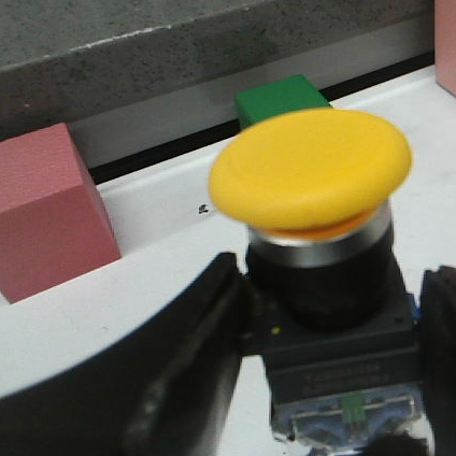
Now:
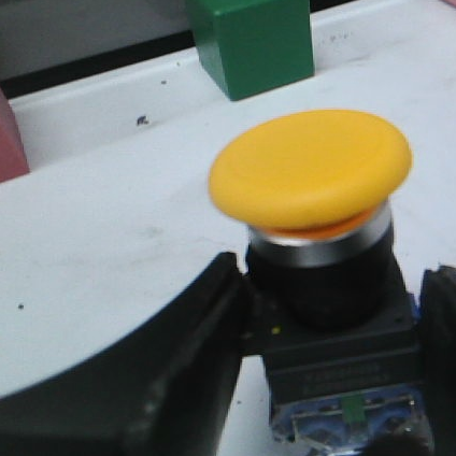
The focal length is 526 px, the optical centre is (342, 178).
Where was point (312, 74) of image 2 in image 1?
hidden
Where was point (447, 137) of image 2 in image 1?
[441, 230]
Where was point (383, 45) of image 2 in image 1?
hidden
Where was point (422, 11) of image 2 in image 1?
[427, 99]
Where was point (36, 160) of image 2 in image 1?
[124, 246]
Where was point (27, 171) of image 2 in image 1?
[119, 256]
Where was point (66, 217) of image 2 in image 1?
[153, 297]
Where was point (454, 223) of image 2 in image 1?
hidden
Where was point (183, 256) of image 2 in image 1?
hidden
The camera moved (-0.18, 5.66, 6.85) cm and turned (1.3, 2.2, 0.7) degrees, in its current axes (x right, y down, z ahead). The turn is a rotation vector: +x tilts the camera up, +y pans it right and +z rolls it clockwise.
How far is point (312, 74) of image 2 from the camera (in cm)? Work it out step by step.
In image 1: hidden, so can't triangulate
Depth ≈ 28.9 cm
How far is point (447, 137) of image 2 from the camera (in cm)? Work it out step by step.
In image 1: (441, 230)
Lens distortion: small
Without the rotation = (441, 230) rotated by (-1.3, -2.2, -0.7) degrees = (421, 241)
Shift in y = 241 − 137 = 104 px
Pixels from centre = 241 − 178 = 63 px
Depth = (focal length × move down − pixels from centre × move ahead) / shift = (526 × 5.66 − 63 × 6.85) / 104 = (2977.16 − 431.55) / 104 = 2545.61 / 104 = 24.5 cm
